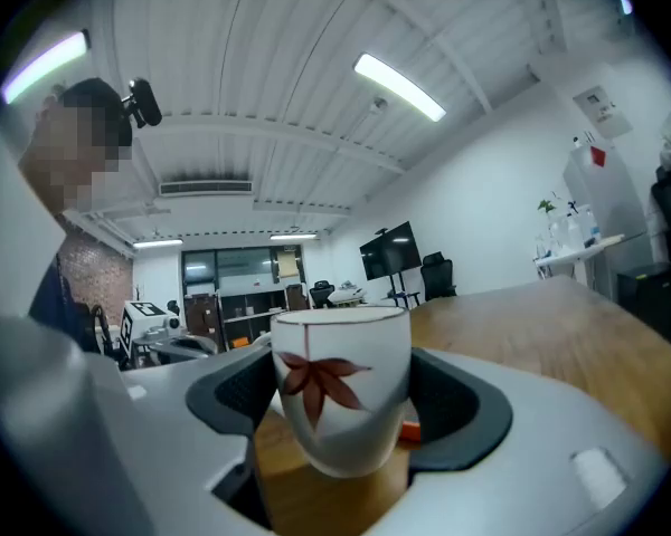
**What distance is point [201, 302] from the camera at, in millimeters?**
Close to 1344mm.

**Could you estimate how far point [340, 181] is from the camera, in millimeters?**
Somewhere near 3085mm.

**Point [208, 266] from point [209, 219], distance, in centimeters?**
Around 137.5cm, point to point.

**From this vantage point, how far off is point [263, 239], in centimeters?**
Close to 451.8cm.

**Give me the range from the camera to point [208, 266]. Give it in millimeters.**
About 3914mm.

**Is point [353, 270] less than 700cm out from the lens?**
Yes

